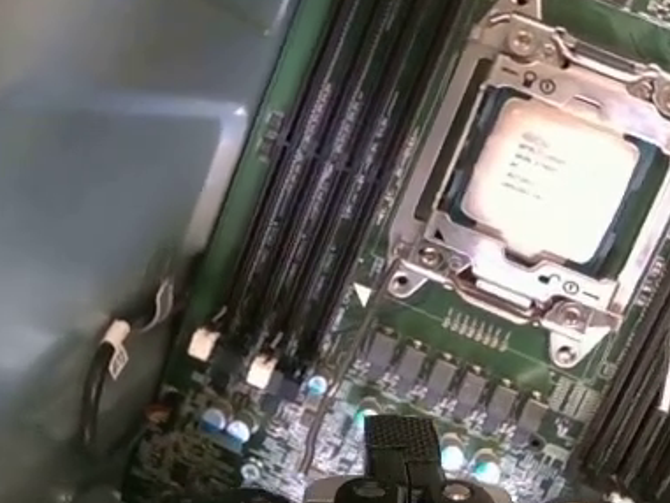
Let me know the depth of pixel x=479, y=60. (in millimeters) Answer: Pixel x=479, y=60 sits about 205 mm away.
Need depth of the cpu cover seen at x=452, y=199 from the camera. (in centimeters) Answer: About 21.2 cm from the camera.
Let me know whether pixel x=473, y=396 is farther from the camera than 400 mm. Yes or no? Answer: no
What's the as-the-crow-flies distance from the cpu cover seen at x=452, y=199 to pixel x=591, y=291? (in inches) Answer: Around 1.9 in.
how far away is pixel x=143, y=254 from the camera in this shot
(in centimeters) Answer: 19.3 cm from the camera.
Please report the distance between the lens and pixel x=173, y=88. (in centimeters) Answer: About 16.0 cm from the camera.
